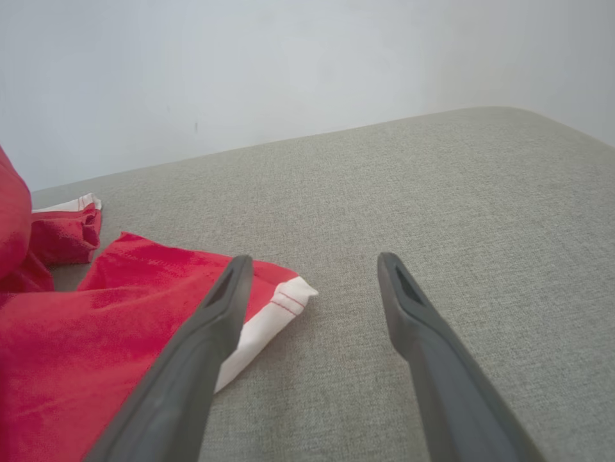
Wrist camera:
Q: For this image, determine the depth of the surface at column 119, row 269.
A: 196 mm
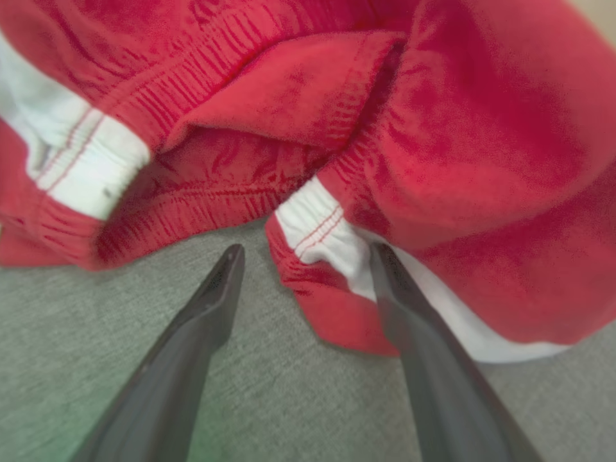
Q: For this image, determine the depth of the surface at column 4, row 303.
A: 88 mm
